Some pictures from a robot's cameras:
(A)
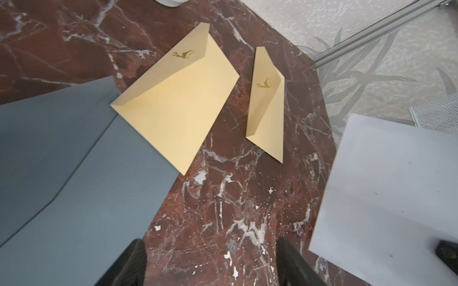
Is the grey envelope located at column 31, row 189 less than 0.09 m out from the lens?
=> nope
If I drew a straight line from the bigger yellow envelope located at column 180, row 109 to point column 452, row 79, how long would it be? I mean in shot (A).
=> ~0.720 m
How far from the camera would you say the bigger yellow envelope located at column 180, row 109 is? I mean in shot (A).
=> Approximately 0.264 m.
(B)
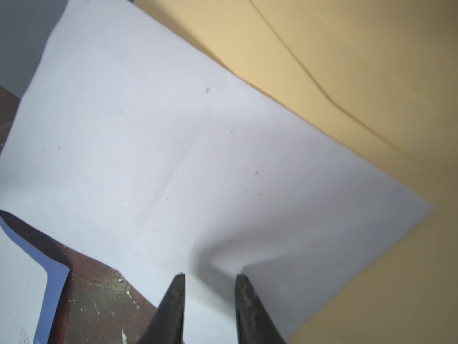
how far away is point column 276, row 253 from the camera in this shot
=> 0.092 m, roughly.
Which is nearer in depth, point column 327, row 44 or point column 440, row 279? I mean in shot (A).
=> The closer one is point column 440, row 279.
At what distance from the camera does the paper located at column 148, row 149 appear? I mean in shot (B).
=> 0.100 m.
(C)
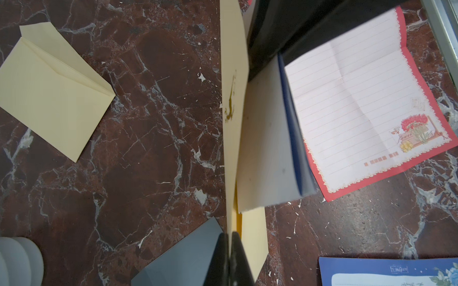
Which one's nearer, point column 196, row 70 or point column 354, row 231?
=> Point column 354, row 231 is nearer.
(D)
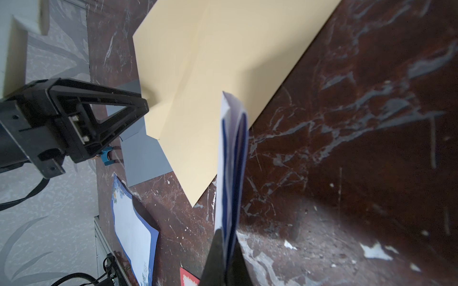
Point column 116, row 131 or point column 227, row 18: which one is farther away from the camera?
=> It would be point column 116, row 131.
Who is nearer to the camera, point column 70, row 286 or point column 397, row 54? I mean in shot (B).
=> Point column 397, row 54 is nearer.
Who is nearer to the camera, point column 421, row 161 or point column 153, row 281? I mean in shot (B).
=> The nearer one is point column 421, row 161.
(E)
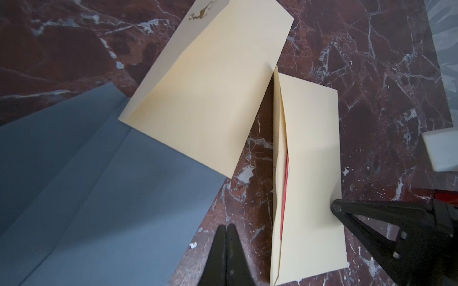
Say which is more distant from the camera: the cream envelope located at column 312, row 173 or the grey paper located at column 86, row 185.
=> That would be the cream envelope.
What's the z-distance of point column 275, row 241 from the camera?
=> Roughly 0.170 m from the viewpoint.
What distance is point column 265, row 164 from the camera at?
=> I'd estimate 0.179 m.
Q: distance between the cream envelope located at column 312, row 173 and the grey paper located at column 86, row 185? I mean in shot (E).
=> It comes to 0.227 m.
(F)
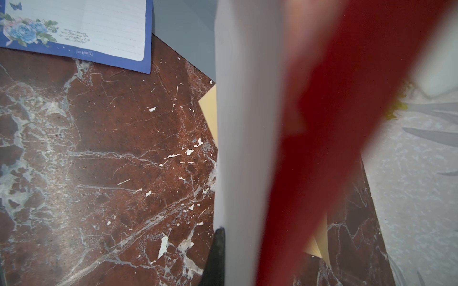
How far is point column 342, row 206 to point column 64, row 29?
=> Around 0.616 m, point to point.
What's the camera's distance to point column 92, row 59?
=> Roughly 0.218 m from the viewpoint.
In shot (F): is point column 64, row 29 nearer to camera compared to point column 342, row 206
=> yep
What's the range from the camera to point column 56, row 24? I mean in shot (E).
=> Looks like 0.124 m.
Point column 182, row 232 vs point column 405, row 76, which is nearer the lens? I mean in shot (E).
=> Pretty sure it's point column 182, row 232.
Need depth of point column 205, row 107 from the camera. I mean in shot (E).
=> Point column 205, row 107 sits about 0.159 m away.
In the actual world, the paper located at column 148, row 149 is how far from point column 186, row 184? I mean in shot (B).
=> Estimated: 0.027 m.
